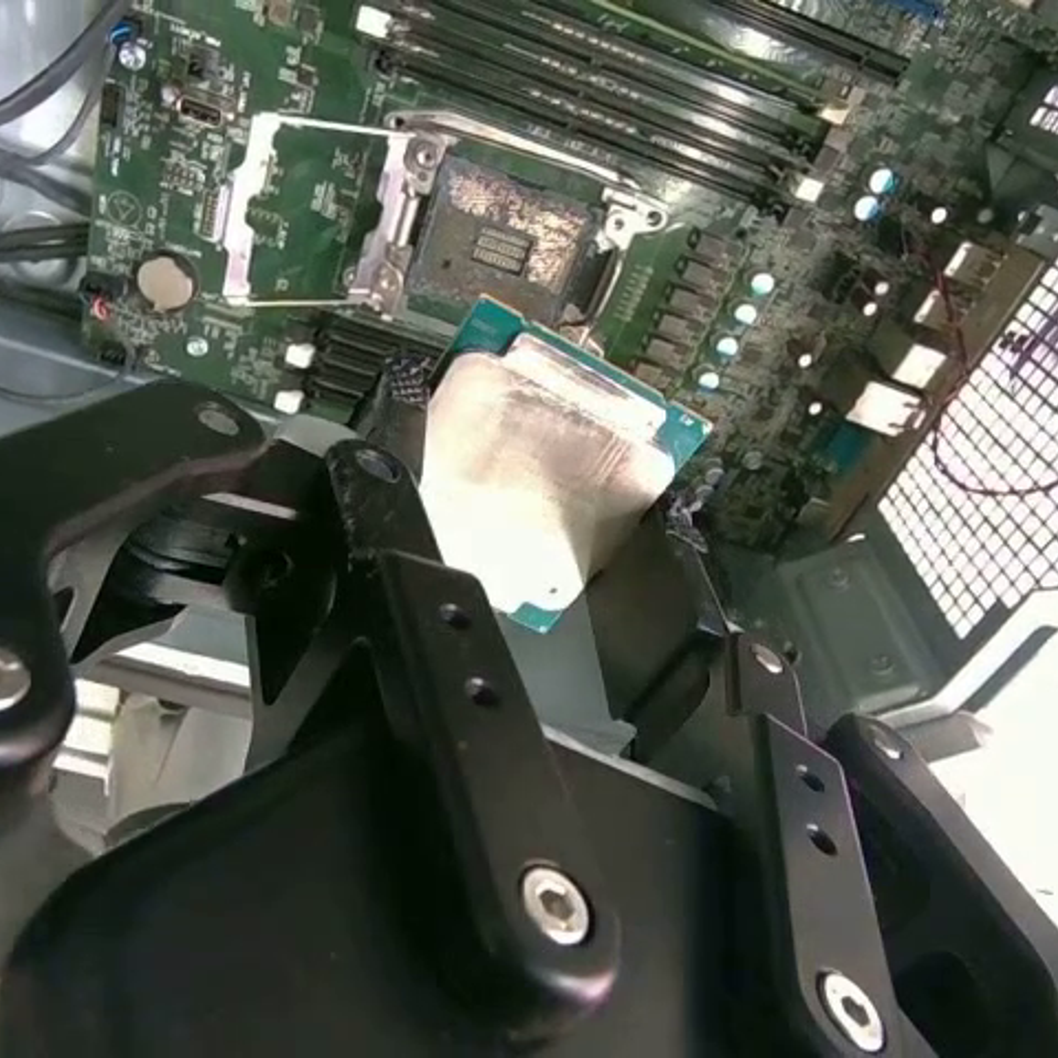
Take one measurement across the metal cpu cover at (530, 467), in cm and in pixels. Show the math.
Actual size ≈ 3.9 cm
Endpoints: (431, 402), (627, 532)
Size in the image = sqrt((627 - 431)^2 + (532 - 402)^2) = 235 px
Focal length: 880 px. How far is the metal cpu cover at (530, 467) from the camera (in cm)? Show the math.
Distance from the camera = focal length * actual size / size in the image = 880 * 3.9 / 235 = 14.6 cm
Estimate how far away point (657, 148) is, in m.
0.292
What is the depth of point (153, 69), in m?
0.283
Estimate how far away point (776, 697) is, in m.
0.111
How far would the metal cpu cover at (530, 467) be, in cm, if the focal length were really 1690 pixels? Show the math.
Distance from the camera = focal length * actual size / size in the image = 1690 * 3.9 / 235 = 28.0 cm
